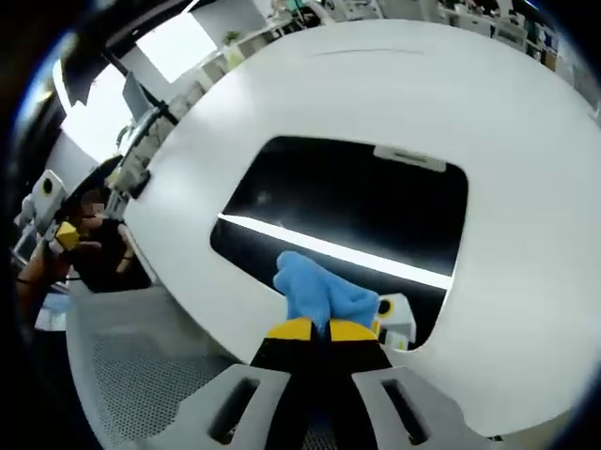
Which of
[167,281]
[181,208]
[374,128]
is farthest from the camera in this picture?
[181,208]

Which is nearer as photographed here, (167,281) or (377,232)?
(377,232)

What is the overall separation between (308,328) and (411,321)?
7.1cm

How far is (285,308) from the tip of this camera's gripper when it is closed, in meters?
0.035

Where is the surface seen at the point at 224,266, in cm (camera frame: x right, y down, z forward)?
(-8.4, 3.7, 18.3)

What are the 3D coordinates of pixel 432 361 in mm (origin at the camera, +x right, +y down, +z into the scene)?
(85, 91, 94)

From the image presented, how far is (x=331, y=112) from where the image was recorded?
0.221 m

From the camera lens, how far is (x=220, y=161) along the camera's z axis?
0.263 m

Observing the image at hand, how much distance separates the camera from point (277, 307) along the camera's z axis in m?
0.149

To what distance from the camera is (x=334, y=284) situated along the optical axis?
4.63 inches

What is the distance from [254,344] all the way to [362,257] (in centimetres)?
11.4

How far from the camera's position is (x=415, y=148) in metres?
0.160

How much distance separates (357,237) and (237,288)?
115 millimetres

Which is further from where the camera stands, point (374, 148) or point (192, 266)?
point (192, 266)

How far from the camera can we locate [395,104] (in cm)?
19.3

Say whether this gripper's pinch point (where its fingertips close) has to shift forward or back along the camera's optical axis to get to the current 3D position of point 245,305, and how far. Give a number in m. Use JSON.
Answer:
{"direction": "forward", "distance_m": 0.032}

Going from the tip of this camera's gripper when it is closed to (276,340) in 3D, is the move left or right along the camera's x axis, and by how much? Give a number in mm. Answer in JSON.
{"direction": "left", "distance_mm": 26}

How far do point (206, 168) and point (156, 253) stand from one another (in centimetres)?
16.0

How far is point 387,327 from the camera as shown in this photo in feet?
0.370

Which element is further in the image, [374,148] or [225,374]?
[374,148]

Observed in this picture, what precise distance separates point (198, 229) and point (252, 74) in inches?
19.89

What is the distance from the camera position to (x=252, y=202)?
197 millimetres

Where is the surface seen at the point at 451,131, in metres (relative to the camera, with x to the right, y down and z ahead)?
(0.153, -0.106, 0.154)

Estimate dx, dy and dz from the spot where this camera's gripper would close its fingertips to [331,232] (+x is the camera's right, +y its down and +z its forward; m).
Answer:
(0.006, -0.053, 0.025)

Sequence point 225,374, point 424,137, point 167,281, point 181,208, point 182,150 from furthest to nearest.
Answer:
point 182,150
point 181,208
point 167,281
point 424,137
point 225,374

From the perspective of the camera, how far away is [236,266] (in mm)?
177

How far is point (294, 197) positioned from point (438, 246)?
0.128 meters
